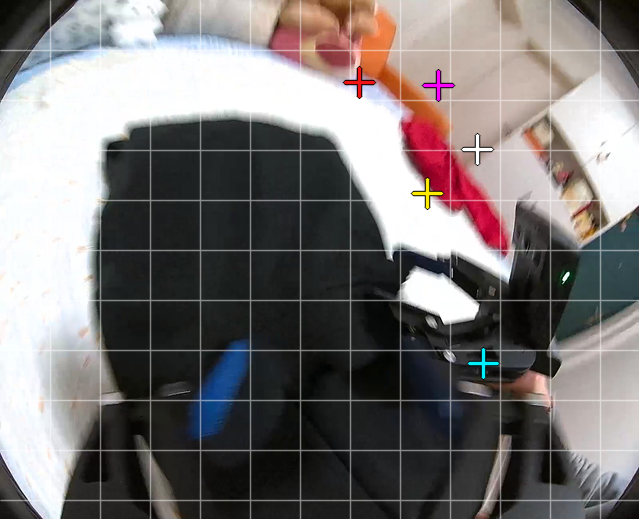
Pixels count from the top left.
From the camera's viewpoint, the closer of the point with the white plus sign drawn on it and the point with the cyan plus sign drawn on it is the point with the cyan plus sign drawn on it.
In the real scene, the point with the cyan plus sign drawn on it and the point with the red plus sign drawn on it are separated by 102.5 cm, point to point.
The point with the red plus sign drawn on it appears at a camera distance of 73.3 cm.
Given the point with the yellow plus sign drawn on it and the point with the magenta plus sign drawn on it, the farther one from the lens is the point with the magenta plus sign drawn on it.
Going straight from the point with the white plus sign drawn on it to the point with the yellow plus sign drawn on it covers 204.0 cm.
